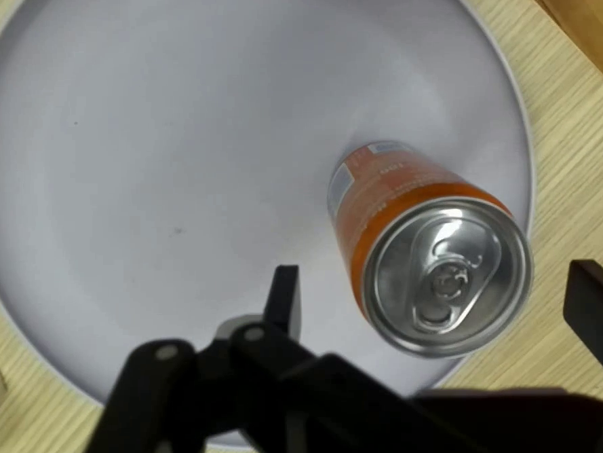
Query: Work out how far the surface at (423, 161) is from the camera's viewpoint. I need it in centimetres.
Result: The depth is 18.6 cm.
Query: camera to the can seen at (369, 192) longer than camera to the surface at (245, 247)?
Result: No.
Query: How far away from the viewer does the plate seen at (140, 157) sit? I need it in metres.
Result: The camera is 0.242 m from the plate seen at (140, 157).
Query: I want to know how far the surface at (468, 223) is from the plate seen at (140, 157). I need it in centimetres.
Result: 16.2 cm
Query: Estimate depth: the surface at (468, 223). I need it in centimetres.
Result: That's 14.5 cm.
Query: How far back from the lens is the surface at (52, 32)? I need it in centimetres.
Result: Depth: 22.0 cm.
